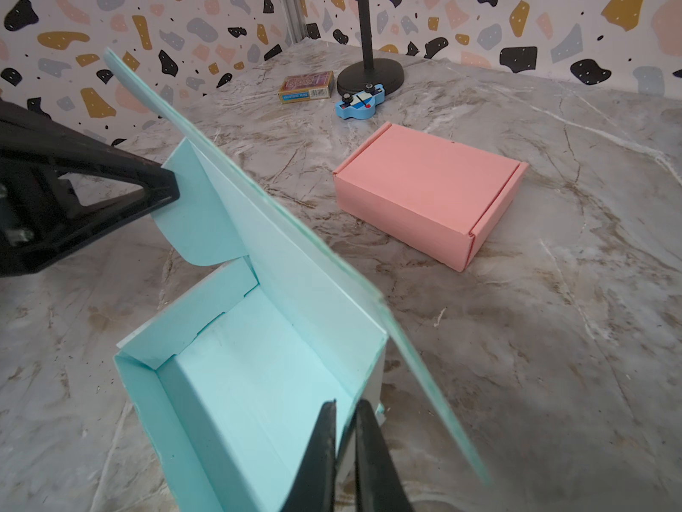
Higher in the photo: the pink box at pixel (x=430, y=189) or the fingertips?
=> The pink box at pixel (x=430, y=189).
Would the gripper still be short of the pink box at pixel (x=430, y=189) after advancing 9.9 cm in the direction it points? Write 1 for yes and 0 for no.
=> 1
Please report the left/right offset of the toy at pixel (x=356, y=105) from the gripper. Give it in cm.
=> Right 2.2 cm.
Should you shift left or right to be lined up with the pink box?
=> Right.
